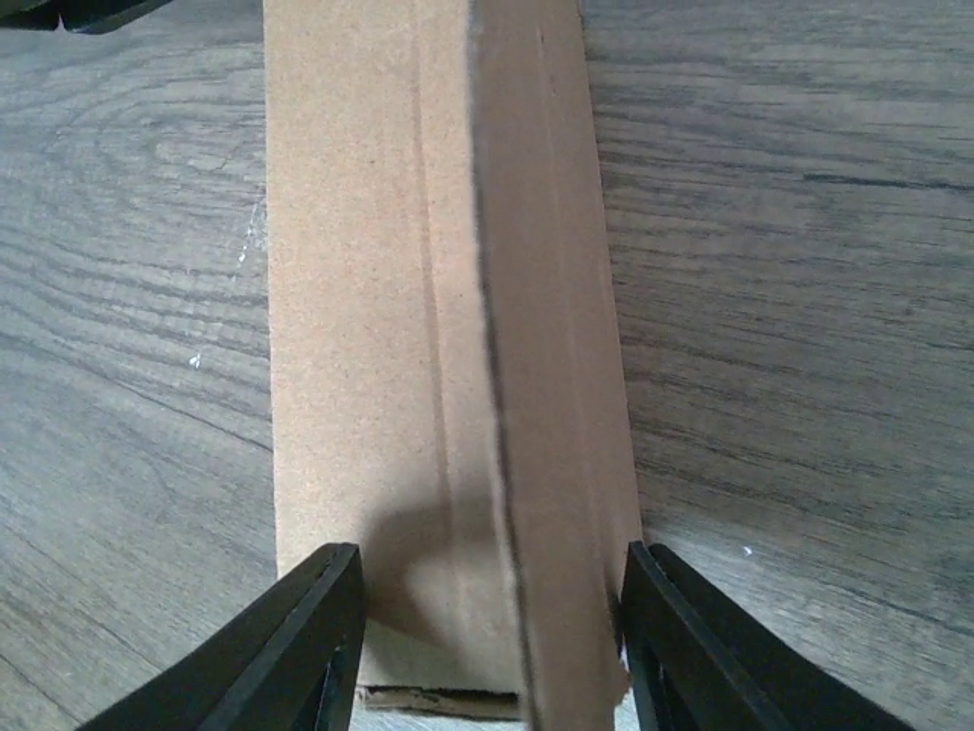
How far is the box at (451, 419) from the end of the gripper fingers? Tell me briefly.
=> That's about 1.1 inches.
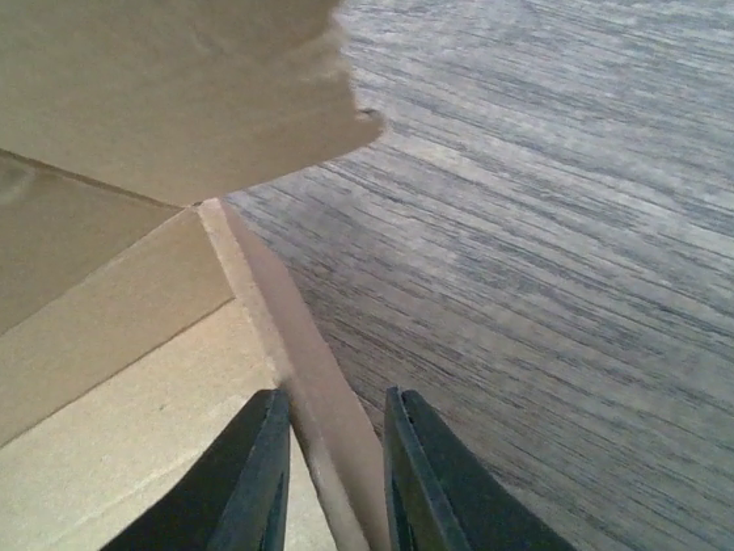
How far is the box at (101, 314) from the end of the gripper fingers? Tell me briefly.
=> That's about 2.6 inches.
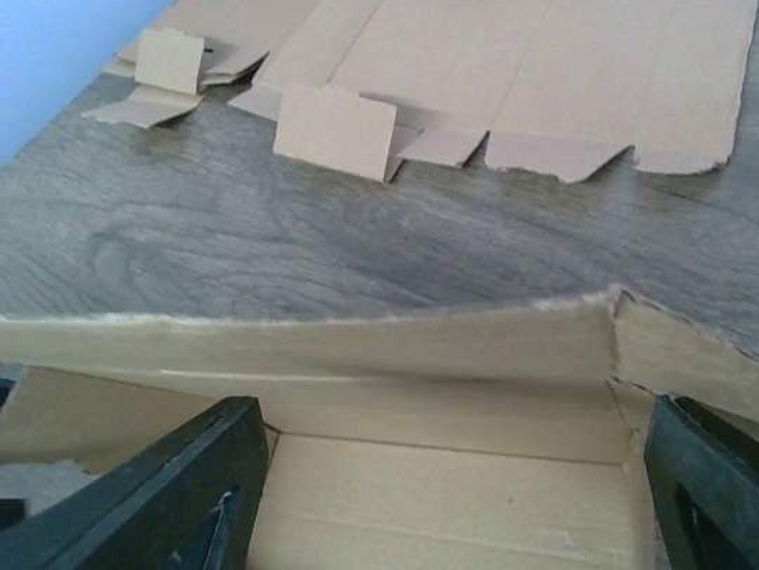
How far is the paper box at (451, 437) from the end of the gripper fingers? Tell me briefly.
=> That's about 5.8 inches.
